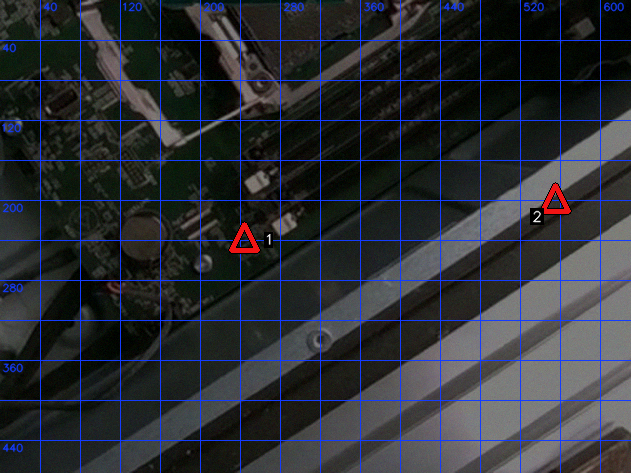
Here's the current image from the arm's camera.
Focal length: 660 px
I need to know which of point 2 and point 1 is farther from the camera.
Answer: point 1
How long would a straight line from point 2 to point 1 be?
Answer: 16.9 cm
